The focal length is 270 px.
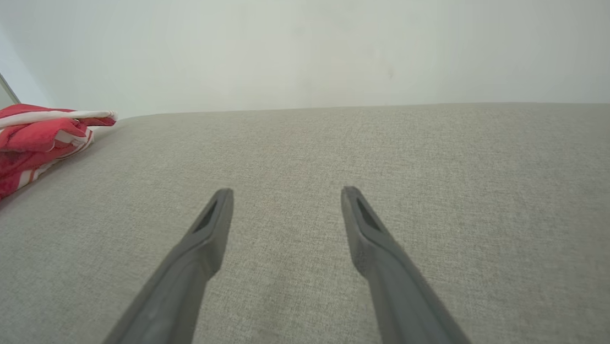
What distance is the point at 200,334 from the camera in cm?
13.4

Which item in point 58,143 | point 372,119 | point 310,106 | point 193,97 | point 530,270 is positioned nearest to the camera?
point 530,270

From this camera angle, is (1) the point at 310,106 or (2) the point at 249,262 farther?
(1) the point at 310,106

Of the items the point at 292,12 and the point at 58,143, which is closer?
the point at 58,143

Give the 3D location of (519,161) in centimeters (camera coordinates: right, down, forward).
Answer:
(15.7, -0.7, 19.7)

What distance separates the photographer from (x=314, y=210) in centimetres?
19.0

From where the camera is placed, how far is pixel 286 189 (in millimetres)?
215

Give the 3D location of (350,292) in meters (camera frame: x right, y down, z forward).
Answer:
(0.024, 0.063, 0.137)

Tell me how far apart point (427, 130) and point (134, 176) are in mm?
304

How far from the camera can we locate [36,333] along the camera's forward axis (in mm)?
154

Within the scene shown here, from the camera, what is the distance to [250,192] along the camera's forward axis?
0.221m

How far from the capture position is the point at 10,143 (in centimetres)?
30.5

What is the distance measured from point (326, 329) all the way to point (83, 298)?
165 mm

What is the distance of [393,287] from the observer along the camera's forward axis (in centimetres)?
6.7

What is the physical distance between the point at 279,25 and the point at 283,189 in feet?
1.364

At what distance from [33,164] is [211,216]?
41.3 cm

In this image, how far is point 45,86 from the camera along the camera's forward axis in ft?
2.818

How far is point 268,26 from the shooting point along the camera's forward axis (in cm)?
52.4

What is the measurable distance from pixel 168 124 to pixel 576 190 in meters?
0.474

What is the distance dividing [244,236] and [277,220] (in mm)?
25

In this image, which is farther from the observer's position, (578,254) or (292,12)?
(292,12)

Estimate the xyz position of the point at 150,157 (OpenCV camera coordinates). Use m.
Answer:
(-0.183, -0.017, 0.315)

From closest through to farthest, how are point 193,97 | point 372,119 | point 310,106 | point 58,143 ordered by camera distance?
point 372,119 → point 58,143 → point 310,106 → point 193,97
